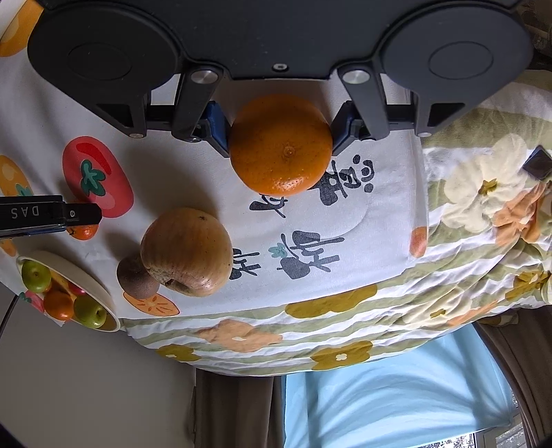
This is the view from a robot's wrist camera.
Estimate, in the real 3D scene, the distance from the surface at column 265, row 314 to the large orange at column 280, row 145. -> About 661 millimetres
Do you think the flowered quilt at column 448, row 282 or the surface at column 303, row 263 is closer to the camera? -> The surface at column 303, row 263
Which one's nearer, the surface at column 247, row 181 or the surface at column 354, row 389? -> The surface at column 247, row 181
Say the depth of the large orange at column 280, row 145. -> About 120 millimetres
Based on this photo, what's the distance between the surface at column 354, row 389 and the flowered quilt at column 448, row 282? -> About 957 millimetres
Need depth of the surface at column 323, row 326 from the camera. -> About 743 millimetres
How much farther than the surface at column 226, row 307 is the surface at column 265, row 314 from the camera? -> About 372 millimetres
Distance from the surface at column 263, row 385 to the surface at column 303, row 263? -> About 1380 millimetres
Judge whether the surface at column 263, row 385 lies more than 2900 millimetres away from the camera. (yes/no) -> No
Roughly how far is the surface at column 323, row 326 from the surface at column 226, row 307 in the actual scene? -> About 530 millimetres
